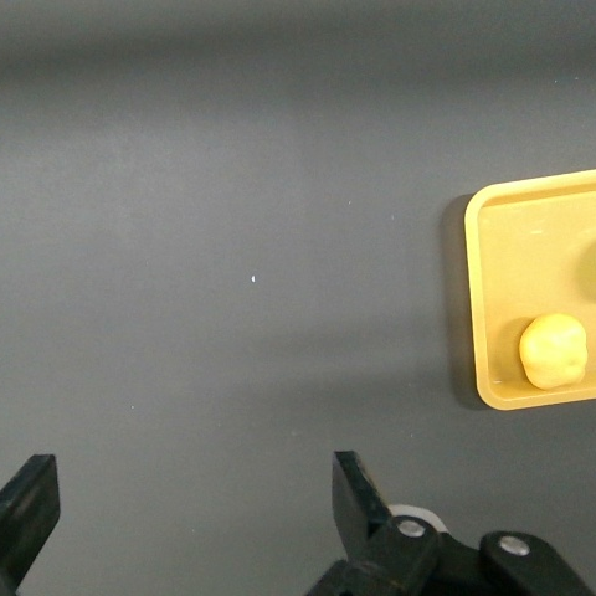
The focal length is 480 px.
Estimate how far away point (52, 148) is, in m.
0.555
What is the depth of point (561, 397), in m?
0.565
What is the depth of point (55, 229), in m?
0.568
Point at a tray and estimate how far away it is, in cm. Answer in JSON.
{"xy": [539, 232], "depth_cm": 56.0}
